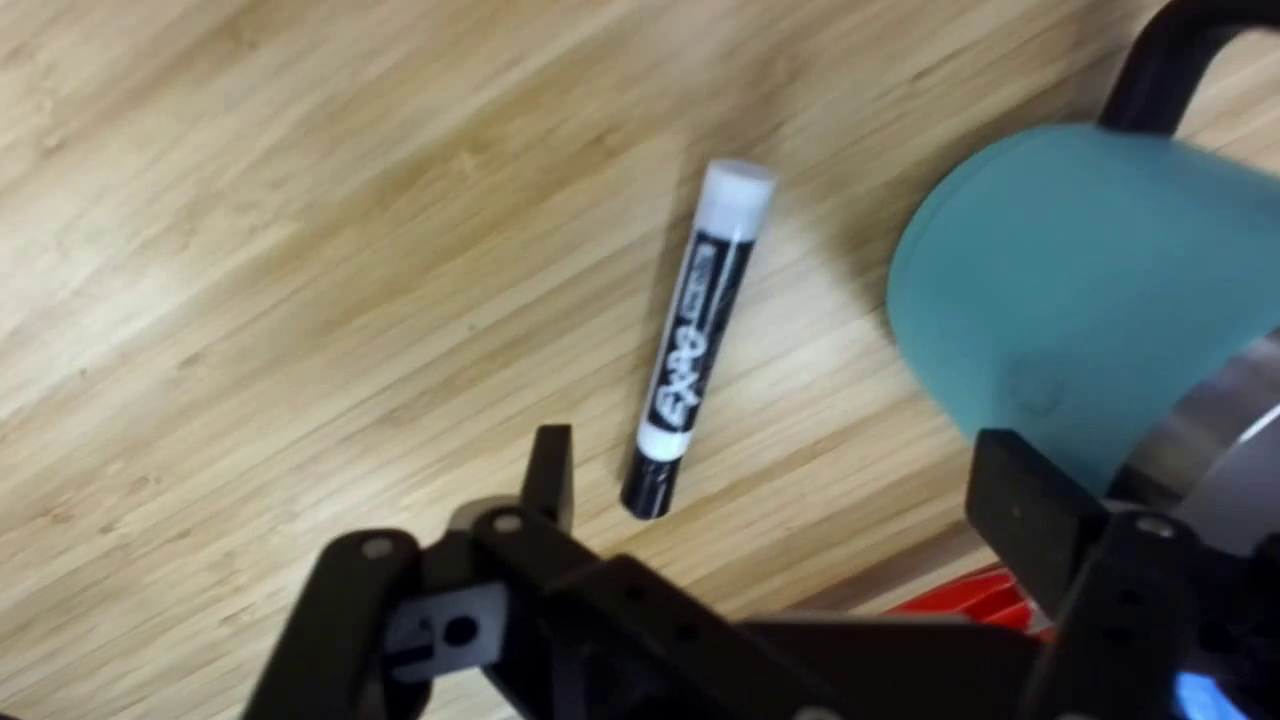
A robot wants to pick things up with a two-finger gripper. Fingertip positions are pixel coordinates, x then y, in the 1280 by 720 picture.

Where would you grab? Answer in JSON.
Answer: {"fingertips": [[619, 347], [737, 362]]}

